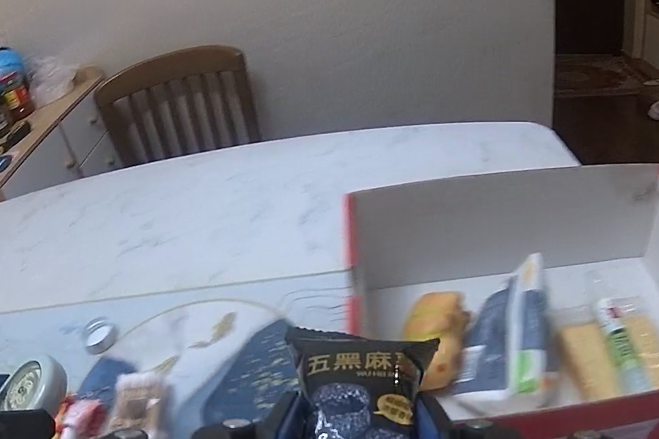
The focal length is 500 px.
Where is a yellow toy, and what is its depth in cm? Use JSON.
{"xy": [438, 316], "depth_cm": 36.7}
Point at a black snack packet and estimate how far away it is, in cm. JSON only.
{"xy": [361, 385], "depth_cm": 13.8}
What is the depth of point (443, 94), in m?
1.351
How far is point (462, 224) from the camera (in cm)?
41.4
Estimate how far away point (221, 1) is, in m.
1.125
